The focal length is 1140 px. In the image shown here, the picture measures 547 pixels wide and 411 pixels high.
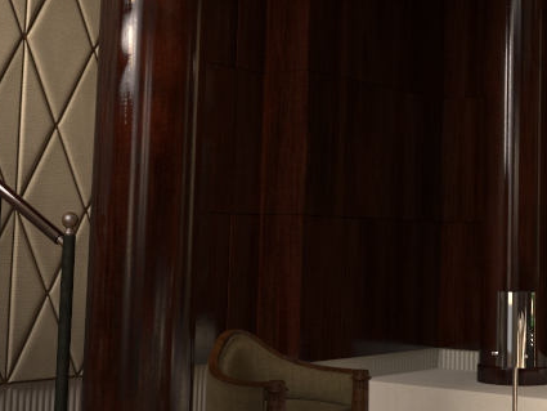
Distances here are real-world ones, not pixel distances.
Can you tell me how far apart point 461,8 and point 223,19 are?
1388 millimetres

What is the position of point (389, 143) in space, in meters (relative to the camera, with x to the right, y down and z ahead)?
(0.53, -0.28, 5.24)

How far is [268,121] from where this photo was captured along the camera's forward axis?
16.2 ft

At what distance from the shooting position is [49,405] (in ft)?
13.6

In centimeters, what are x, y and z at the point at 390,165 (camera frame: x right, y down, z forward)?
(54, -18, 525)

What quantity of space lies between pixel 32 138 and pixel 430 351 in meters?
2.36

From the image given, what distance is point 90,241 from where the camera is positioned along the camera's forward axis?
131 inches

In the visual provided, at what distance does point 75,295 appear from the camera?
4204mm

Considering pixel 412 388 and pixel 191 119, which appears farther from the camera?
pixel 412 388

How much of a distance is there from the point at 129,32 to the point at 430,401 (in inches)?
90.0

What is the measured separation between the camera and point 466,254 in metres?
5.47

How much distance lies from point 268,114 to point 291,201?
40cm

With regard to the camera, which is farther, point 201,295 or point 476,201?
point 476,201

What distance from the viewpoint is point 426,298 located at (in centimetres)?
547

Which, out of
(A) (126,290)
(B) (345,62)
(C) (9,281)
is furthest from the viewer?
(B) (345,62)

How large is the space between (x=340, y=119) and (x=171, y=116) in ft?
5.89

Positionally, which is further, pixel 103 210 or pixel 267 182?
pixel 267 182

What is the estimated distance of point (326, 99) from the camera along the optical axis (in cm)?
488

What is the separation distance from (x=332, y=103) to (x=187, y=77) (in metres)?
1.70

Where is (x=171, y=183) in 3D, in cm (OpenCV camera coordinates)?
(-28, -6, 326)

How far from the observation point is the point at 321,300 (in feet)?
16.0

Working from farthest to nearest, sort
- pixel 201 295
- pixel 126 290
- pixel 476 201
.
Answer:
pixel 476 201
pixel 201 295
pixel 126 290

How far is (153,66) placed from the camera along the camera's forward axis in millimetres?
3247
